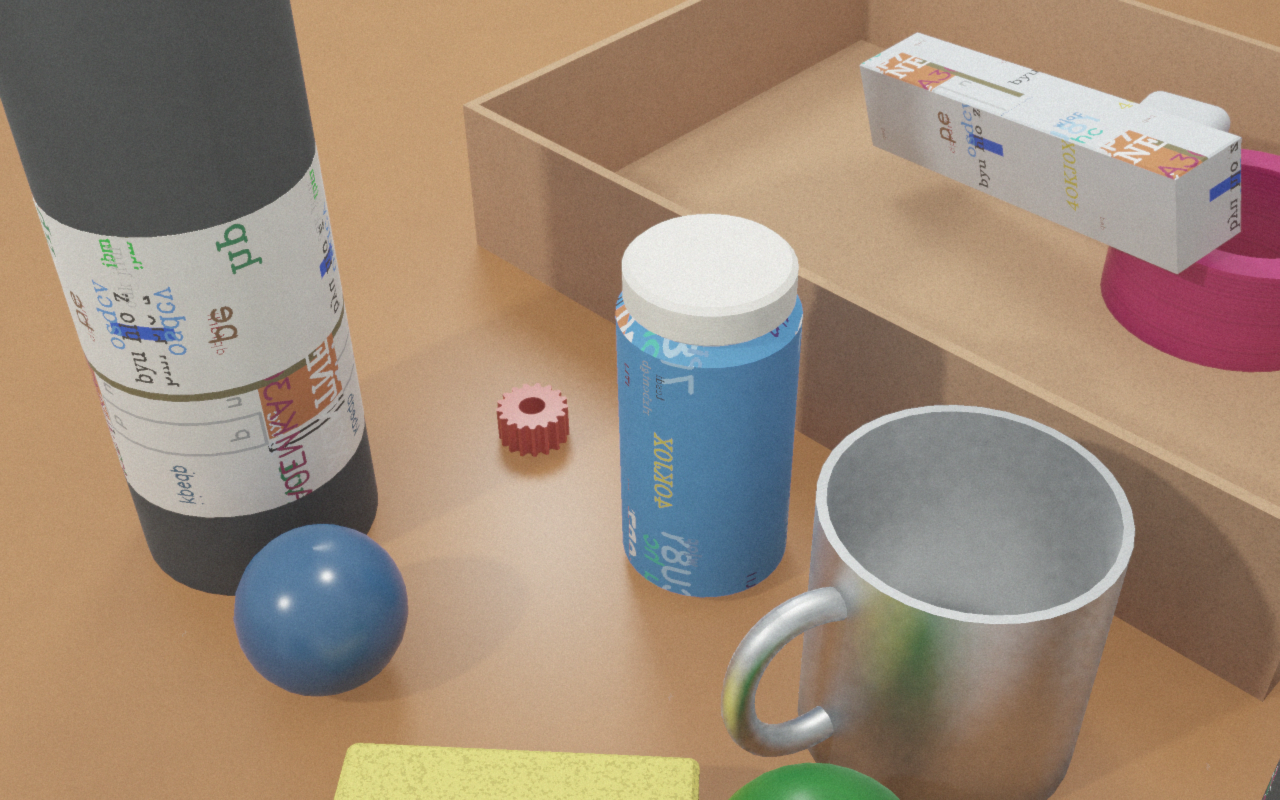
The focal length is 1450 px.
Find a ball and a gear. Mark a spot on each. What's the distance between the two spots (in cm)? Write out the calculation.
Ball: pixel (321, 610), depth ≈ 45.4 cm
Gear: pixel (533, 419), depth ≈ 57.6 cm
Difference across the image ≈ 8.2 cm
Depth difference = 57.6 - 45.4 = 12.2 cm
Total distance = √(difference across the image² + depth difference²) = √(8.2² + 12.2²) = 14.7 cm
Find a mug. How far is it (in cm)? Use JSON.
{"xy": [960, 549], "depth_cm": 48.8}
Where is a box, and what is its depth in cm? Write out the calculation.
Location: (1058, 149)
Opposite edges: (1029, 211), (1071, 82)
Size in pixels = √((1071 - 1029)² + (211 - 82)²) = 136 px
Real size ≈ 5.7 cm
Depth = focal length · real size / size in pixels = 1450 · 5.7 / 136 = 60.8 cm
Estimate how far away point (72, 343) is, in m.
0.643
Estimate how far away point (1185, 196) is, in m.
0.558
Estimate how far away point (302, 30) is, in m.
0.882
